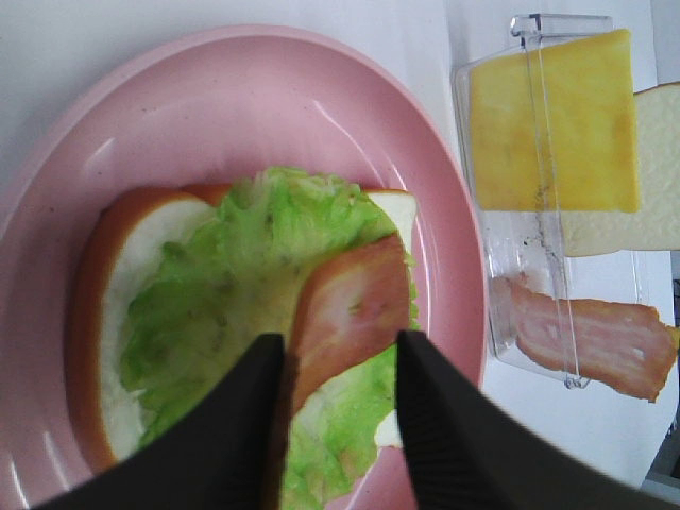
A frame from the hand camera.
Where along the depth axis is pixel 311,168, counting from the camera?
Maybe 21 centimeters.

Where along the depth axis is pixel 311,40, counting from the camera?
Maybe 17 centimeters.

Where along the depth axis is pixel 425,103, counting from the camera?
Maybe 27 centimeters.

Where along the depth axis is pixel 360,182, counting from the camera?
Maybe 23 centimeters.

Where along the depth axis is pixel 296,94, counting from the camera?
Maybe 19 centimeters.

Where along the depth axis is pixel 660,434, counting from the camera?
Maybe 58 centimeters.

